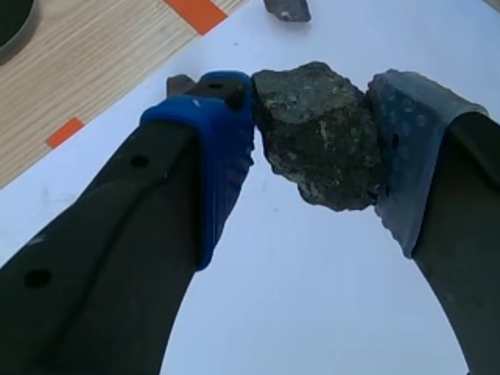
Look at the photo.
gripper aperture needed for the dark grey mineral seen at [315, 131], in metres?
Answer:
0.027 metres
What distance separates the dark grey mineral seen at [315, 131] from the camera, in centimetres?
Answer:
14.3 centimetres
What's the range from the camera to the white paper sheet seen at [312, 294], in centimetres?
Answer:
27.9 centimetres
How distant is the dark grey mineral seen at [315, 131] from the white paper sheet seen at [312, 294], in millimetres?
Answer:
159 millimetres
